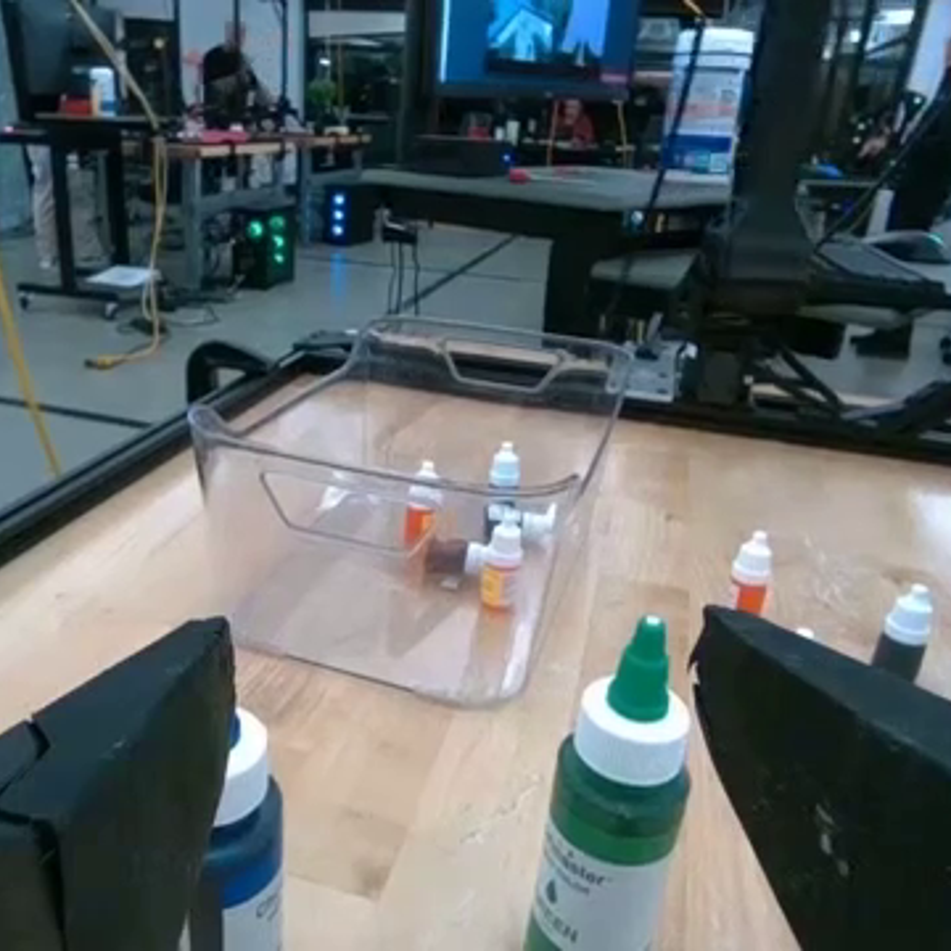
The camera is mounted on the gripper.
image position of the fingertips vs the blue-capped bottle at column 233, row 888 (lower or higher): Higher.
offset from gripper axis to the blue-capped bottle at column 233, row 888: 46 millimetres left, 107 millimetres down.
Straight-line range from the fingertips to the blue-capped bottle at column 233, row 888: 133 millimetres.
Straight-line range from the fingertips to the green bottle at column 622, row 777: 124 millimetres.
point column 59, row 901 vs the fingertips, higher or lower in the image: Lower.
